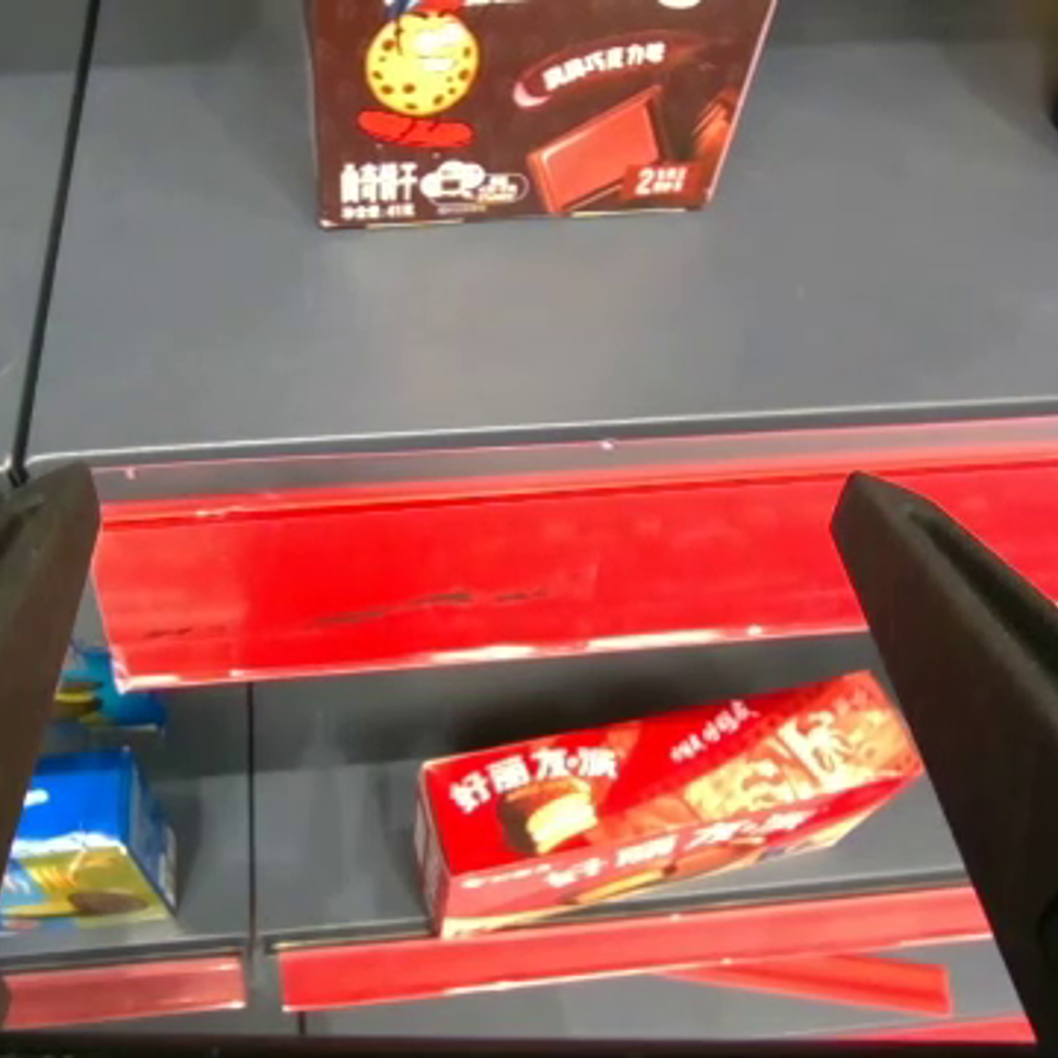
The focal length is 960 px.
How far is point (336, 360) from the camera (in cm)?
19.2
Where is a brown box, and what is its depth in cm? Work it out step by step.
Pixel: (542, 107)
Opposite edges: (312, 114), (742, 114)
Span in pixels = 742 - 312 = 430 px
True span ~ 8.9 cm
Distance = focal length * true span / span in pixels = 960 * 8.9 / 430 = 19.9 cm
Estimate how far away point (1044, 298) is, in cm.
20.4
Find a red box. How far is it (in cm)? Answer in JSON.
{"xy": [674, 794], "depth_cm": 44.8}
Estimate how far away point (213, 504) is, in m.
0.175
